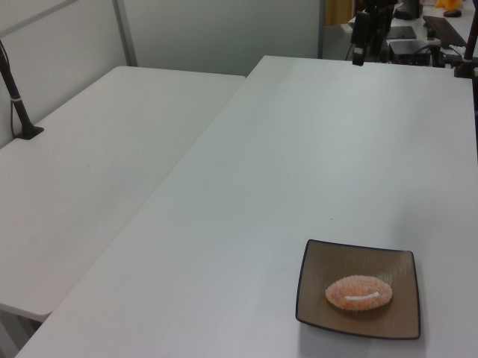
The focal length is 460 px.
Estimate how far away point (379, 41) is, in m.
0.967
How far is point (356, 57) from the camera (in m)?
0.906
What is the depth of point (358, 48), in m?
0.895
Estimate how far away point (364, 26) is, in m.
0.857
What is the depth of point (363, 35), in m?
0.864
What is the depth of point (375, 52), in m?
0.981
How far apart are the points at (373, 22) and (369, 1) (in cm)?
4.0
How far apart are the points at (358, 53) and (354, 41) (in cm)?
3.1
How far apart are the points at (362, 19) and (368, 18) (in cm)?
1.2
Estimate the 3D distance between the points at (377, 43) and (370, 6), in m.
0.119
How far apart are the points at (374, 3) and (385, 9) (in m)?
0.057
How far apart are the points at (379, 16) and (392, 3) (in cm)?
3.4
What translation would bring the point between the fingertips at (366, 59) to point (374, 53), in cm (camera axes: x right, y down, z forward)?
2.6, -2.0, 2.8
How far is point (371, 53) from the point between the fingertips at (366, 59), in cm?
4.4
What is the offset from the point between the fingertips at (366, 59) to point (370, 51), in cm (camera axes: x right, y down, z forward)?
1.9, -2.5, 3.2
